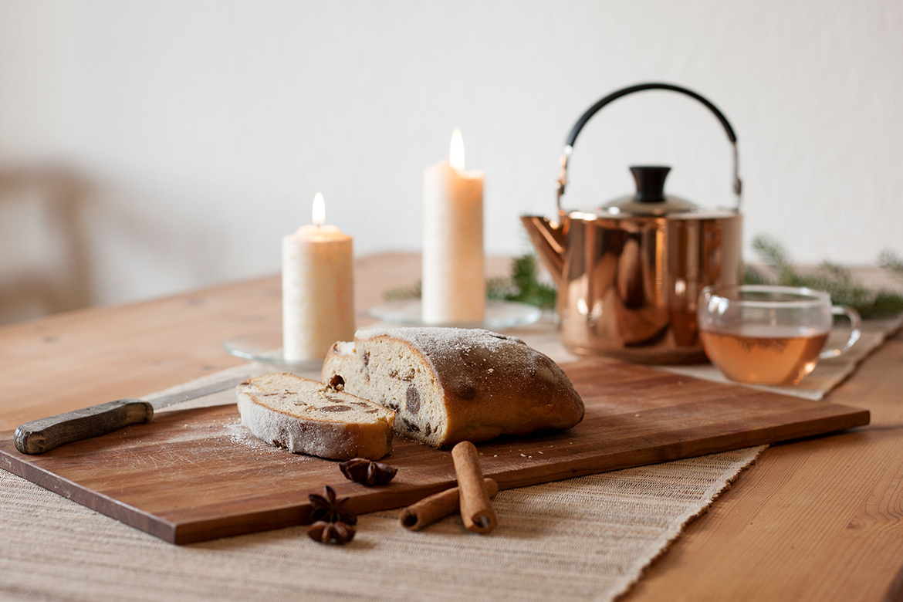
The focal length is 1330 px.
Operator: How far back from the lens is the spot at pixel (479, 370)?
[A] 0.329 m
[B] 0.870 m
[C] 0.535 m
Robot: B
Operator: What distance is the glass tea cup from the camera at?
[A] 0.612 m
[B] 0.221 m
[C] 0.368 m
[D] 1.020 m
Robot: D
Operator: What is the depth value of the knife?
[A] 0.260 m
[B] 1.584 m
[C] 0.474 m
[D] 0.867 m
Robot: D
